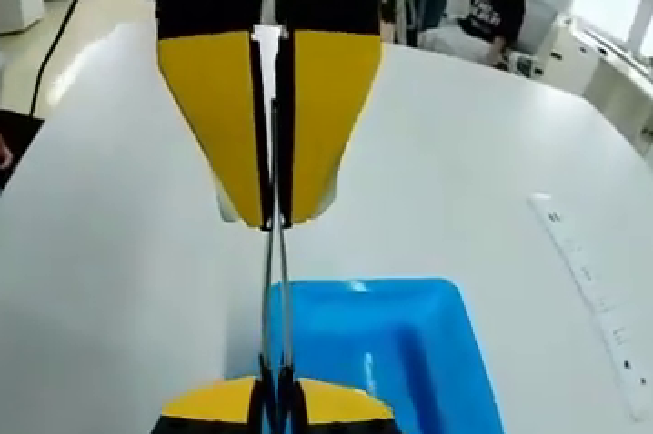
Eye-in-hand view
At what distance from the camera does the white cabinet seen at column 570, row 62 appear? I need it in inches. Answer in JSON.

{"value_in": 92.1}

